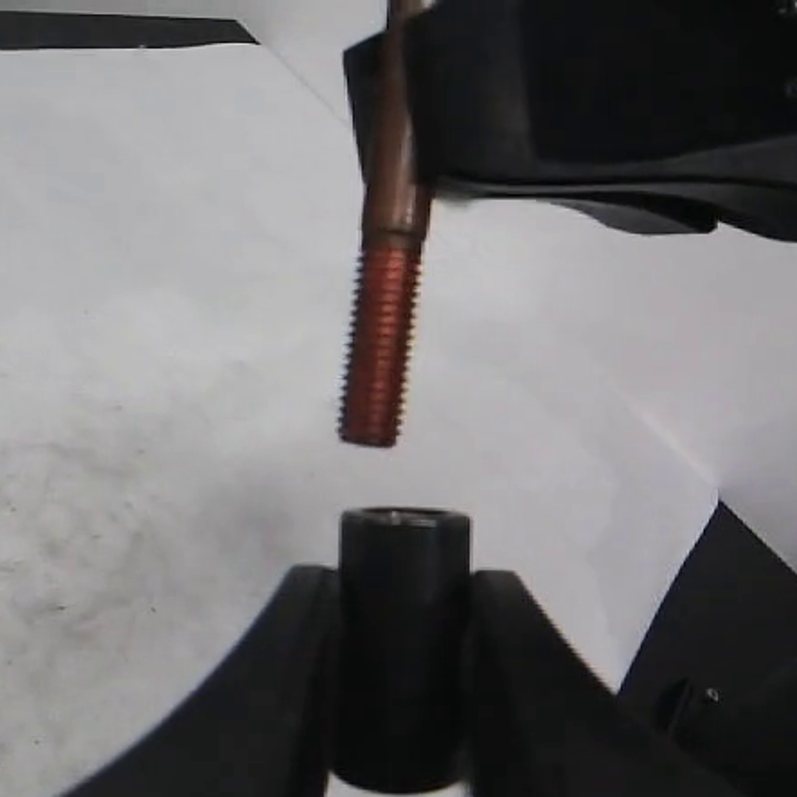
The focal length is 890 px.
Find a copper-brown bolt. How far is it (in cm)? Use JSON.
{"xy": [402, 162], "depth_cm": 11.9}
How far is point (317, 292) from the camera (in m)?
0.64
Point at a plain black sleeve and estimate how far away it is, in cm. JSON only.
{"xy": [402, 630], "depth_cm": 10.8}
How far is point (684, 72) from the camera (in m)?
0.13
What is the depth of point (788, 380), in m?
0.72
